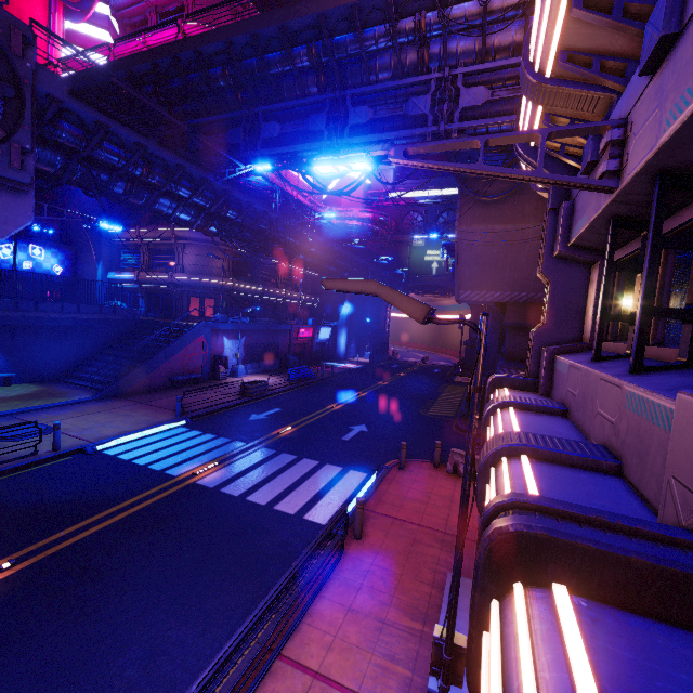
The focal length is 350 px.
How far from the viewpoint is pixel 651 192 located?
305cm

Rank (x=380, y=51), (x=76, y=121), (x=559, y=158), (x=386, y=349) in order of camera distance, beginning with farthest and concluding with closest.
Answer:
(x=386, y=349) > (x=380, y=51) > (x=76, y=121) > (x=559, y=158)

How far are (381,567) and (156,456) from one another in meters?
9.90

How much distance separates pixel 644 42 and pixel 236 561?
34.1 ft

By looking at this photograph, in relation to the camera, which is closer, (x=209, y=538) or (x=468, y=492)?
(x=468, y=492)

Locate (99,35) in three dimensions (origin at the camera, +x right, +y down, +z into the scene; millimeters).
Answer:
(-25818, -32484, 36156)

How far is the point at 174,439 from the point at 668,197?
17.1m

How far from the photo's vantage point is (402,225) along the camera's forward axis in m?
53.5

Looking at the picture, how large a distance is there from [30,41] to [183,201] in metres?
8.42

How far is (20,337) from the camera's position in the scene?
21.5 meters

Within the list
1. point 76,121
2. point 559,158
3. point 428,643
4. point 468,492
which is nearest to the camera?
point 468,492

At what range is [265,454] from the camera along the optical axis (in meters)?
14.5

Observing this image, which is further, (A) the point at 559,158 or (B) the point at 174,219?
(B) the point at 174,219

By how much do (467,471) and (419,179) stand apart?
57.5 meters

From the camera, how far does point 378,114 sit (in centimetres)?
1588

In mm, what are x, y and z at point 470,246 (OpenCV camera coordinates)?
(6592, -5325, 18422)

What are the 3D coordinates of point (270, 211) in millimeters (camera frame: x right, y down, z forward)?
(-4843, -8553, 21984)

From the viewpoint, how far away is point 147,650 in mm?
5910

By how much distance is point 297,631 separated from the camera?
6254mm

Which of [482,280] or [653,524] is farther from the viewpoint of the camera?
[482,280]

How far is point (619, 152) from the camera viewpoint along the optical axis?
3191 millimetres

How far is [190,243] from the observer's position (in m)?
34.3

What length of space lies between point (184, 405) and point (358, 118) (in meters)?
17.7
